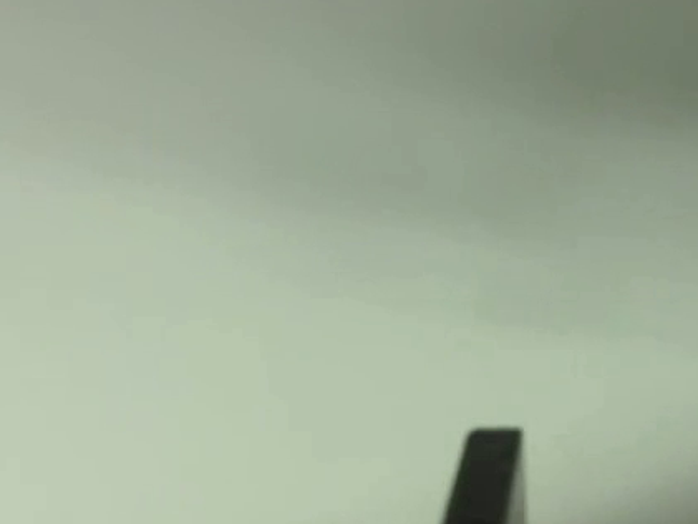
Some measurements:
Could you estimate how far the spot at (659, 478) is from the camera (cm)?
Answer:
19.5 centimeters
What's the depth to the spot at (82, 95) (cm)?
Answer:
20.2 centimeters
I want to know how far the spot at (407, 418) is from the camera. (in cm)
Answer:
20.2 centimeters
depth from camera for the spot at (62, 153)
(in cm)
Answer:
20.5 centimeters
the depth at the spot at (662, 219) (cm)?
Answer:
18.5 centimeters
Distance of the spot at (344, 143) from the lens (cm)?
Answer:
19.4 centimeters
What is the depth value of the spot at (471, 110) (cm)?
Answer:
18.8 centimeters
